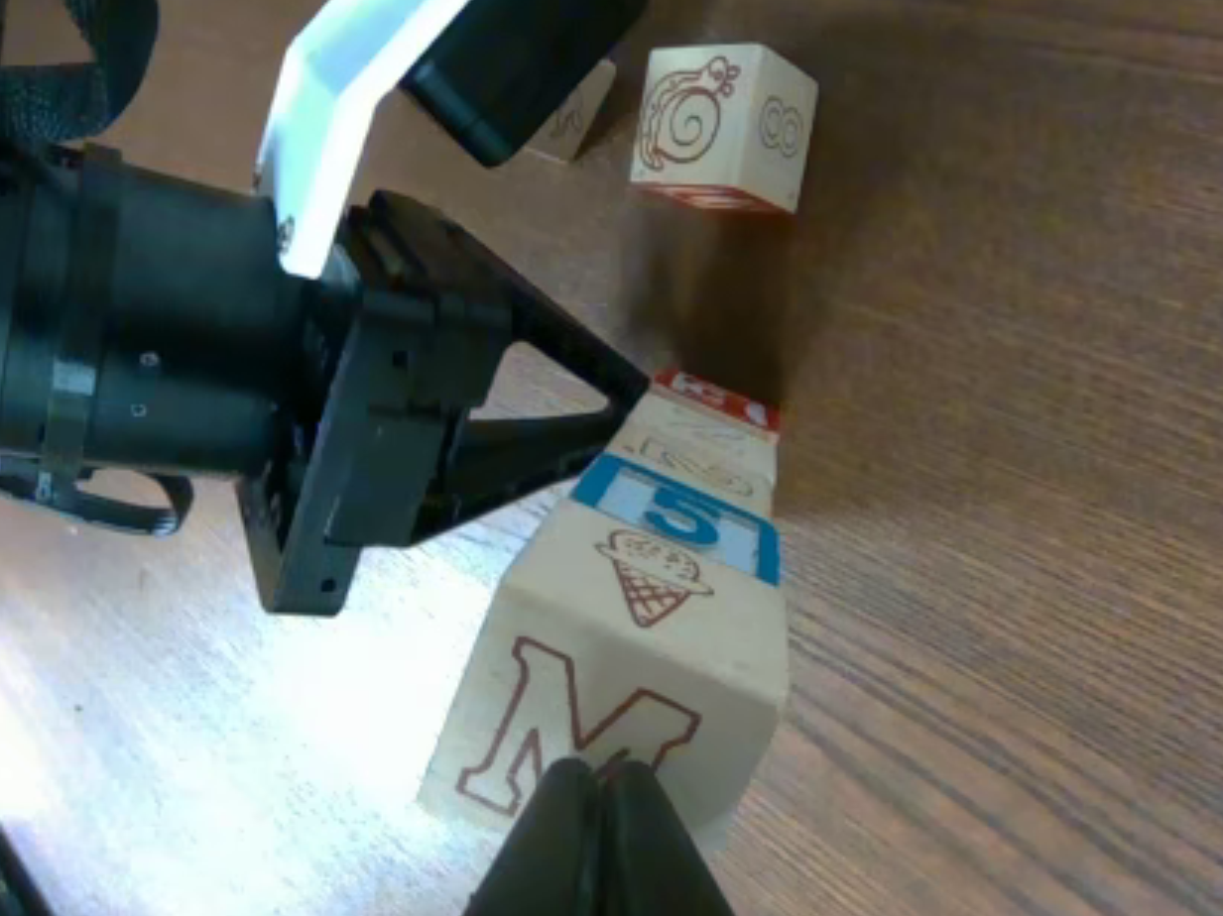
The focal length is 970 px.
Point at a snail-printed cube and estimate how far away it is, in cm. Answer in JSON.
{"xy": [730, 102], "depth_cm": 20.8}
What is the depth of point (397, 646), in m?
0.323
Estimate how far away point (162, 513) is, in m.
0.222
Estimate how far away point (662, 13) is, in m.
0.257
